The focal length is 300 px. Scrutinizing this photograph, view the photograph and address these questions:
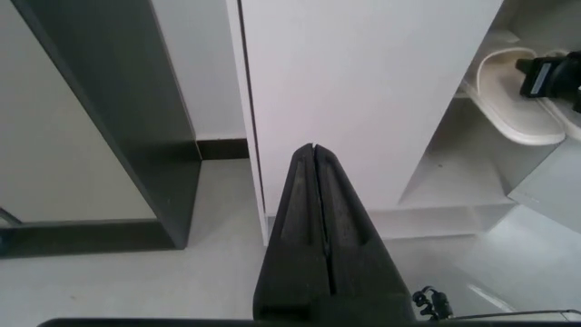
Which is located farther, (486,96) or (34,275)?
(34,275)

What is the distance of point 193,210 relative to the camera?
0.709m

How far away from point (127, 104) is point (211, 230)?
0.346 meters

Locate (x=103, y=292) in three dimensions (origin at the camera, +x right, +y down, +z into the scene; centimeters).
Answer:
(-37.3, 24.9, 58.6)

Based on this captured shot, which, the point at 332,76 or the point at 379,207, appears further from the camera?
the point at 379,207

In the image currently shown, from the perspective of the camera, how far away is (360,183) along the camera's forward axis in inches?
19.21

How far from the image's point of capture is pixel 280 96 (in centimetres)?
34.7

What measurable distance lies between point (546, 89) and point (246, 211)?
0.577 m

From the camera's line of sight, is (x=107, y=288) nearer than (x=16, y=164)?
No

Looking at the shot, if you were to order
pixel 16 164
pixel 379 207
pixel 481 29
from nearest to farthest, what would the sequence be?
pixel 481 29, pixel 16 164, pixel 379 207

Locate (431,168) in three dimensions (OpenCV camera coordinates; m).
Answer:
(0.288, 0.001, 0.602)

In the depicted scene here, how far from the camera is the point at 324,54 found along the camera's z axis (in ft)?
1.014

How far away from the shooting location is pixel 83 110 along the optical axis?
13.58 inches

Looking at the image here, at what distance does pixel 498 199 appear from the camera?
0.554 metres

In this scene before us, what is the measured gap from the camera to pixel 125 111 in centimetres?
41.8

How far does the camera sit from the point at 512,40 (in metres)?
0.525

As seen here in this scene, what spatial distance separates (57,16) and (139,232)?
0.452m

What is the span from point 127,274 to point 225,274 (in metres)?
0.203

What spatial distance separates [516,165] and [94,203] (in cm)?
73.9

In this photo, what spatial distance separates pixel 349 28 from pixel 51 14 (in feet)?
0.950

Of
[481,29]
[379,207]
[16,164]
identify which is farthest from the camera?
[379,207]

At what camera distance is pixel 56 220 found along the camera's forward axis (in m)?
0.521

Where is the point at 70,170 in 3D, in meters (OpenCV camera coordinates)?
(-0.315, 0.003, 0.422)
